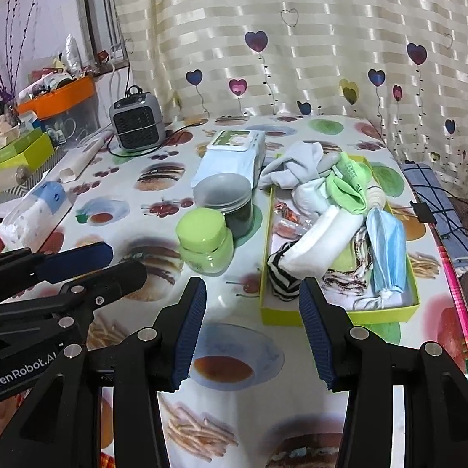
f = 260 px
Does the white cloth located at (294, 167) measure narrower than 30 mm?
no
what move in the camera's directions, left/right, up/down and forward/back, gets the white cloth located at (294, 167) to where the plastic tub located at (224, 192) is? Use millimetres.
left 82, then down 29, then forward 5
